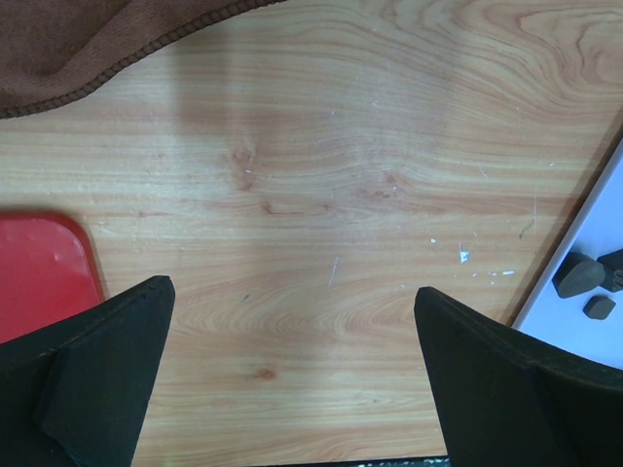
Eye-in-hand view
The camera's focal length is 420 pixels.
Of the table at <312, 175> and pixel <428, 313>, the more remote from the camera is the table at <312, 175>.
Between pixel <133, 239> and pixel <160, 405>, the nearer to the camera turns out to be pixel <133, 239>.
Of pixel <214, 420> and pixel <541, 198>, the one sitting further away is pixel <214, 420>.
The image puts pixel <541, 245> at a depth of 308 mm.
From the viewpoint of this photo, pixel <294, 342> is 317 mm away.
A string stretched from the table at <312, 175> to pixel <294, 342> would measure 133 mm.
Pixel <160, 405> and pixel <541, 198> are 321 mm apart.
